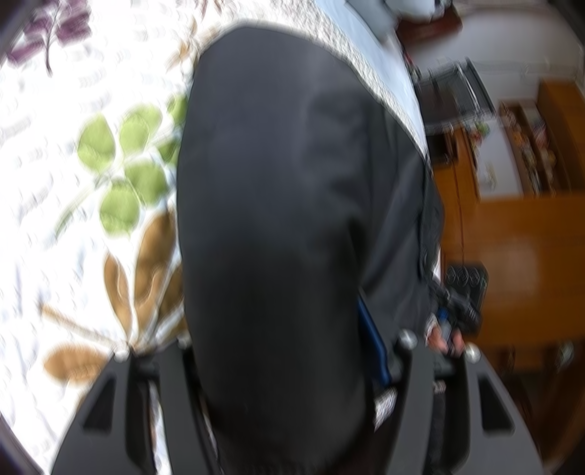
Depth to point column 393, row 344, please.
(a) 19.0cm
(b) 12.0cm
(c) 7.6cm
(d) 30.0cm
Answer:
c
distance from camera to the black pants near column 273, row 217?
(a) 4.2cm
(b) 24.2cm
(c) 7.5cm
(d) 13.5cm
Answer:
c
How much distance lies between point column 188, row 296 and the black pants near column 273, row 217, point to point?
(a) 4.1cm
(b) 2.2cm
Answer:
a
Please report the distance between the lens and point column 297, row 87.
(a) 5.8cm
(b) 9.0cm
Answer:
b
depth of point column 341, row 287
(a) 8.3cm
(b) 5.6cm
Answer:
a
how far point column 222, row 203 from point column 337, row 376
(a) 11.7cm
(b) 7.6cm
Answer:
b
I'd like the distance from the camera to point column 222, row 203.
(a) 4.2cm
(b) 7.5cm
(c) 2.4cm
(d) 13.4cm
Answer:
b
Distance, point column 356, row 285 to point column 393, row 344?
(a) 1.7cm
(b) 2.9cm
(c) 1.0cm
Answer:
b
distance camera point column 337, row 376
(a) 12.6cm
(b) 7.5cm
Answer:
b
